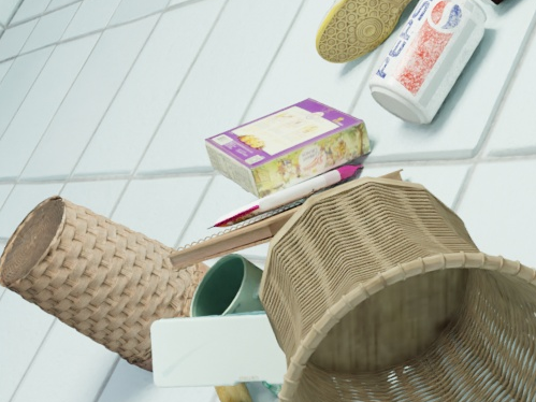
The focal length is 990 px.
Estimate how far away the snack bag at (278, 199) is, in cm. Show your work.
Endpoints: (212, 227), (361, 165)
Actual size ≈ 17.2 cm
Size in the image = √((361 - 212)² + (227 - 165)²) = 161 px
Depth = focal length · actual size / size in the image = 990 · 17.2 / 161 = 105.8 cm
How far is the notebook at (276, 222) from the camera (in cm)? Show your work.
Endpoints: (171, 261), (402, 178)
Actual size ≈ 25.1 cm
Size in the image = √((402 - 171)² + (261 - 178)²) = 245 px
Depth = focal length · actual size / size in the image = 990 · 25.1 / 245 = 101.4 cm
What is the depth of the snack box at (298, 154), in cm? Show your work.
Endpoints: (220, 174), (359, 119)
Actual size ≈ 17.3 cm
Size in the image = √((359 - 220)² + (174 - 119)²) = 149 px
Depth = focal length · actual size / size in the image = 990 · 17.3 / 149 = 114.9 cm
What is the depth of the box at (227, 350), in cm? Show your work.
Endpoints: (151, 359), (286, 354)
Actual size ≈ 12.6 cm
Size in the image = √((286 - 151)² + (359 - 354)²) = 135 px
Depth = focal length · actual size / size in the image = 990 · 12.6 / 135 = 92.4 cm
